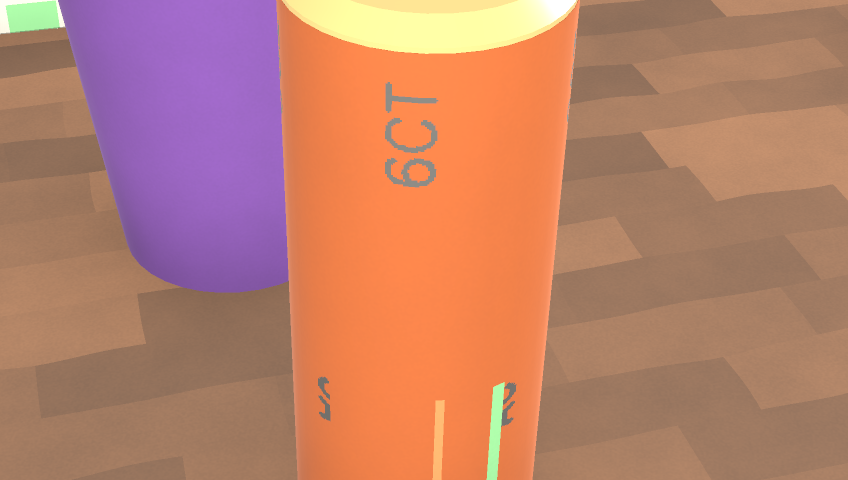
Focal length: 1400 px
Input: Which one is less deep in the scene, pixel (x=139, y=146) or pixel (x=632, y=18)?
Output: Pixel (x=139, y=146)
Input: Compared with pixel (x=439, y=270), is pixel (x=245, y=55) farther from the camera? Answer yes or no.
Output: Yes
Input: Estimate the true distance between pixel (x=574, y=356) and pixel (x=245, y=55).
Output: 114 millimeters
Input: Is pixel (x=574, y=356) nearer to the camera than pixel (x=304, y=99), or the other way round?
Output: Pixel (x=304, y=99)
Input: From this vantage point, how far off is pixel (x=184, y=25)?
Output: 318 millimeters
